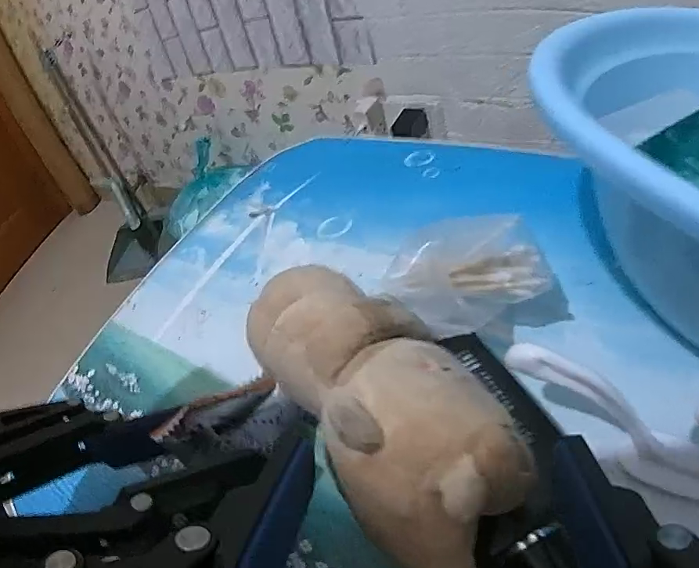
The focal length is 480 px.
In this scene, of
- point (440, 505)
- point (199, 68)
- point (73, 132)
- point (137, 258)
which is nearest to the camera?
point (440, 505)

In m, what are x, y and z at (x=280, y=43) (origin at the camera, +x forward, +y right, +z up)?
(0.868, -0.152, 0.475)

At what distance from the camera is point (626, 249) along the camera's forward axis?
0.547ft

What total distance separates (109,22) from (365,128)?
2.805 ft

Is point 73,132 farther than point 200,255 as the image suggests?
Yes

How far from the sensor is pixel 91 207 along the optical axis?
191.8 cm

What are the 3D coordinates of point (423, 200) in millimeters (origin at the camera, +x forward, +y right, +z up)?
(288, 44, 51)

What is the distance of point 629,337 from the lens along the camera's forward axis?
0.179m

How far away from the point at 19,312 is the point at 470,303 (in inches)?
77.40

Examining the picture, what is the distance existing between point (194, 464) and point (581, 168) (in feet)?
0.875

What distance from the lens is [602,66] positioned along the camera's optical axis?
0.205 m

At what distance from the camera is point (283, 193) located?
347 millimetres

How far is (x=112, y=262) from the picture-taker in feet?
4.751

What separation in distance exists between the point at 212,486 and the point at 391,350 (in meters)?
0.074

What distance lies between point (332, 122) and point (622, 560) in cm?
98.2

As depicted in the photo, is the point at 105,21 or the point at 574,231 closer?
the point at 574,231

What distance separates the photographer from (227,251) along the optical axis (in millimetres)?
314

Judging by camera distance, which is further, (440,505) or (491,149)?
(491,149)

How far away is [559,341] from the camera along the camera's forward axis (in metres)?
0.189

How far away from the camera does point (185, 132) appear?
4.151 feet

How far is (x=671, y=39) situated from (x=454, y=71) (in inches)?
21.87

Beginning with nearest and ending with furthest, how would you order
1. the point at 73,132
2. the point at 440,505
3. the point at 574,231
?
the point at 440,505 < the point at 574,231 < the point at 73,132

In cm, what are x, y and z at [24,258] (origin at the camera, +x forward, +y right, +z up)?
(186.8, -152.9, 14.6)
